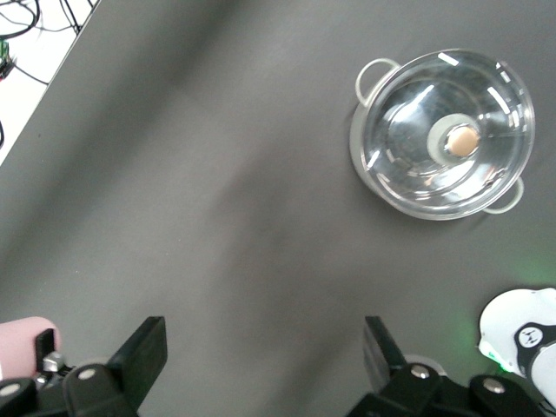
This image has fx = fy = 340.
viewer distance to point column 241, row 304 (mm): 707
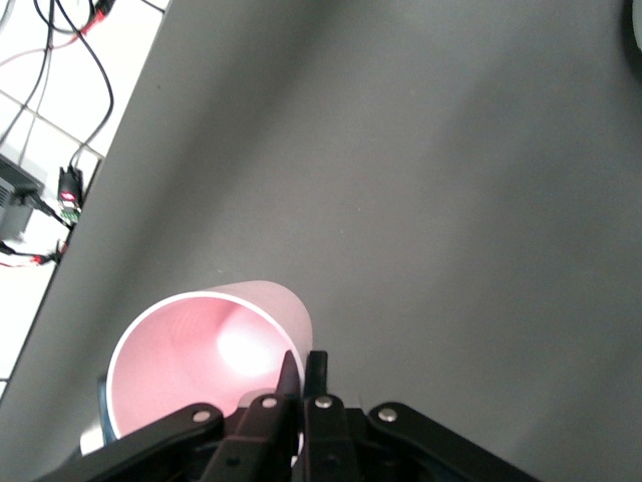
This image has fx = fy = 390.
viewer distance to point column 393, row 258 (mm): 576
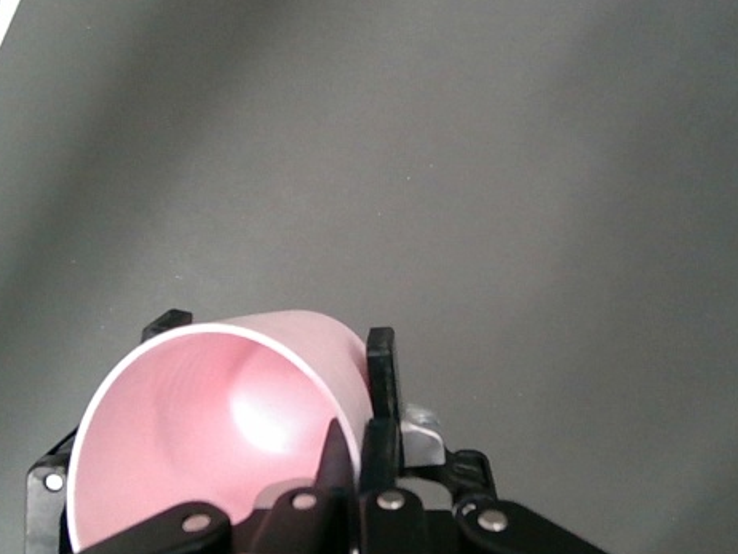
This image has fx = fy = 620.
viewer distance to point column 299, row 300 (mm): 599
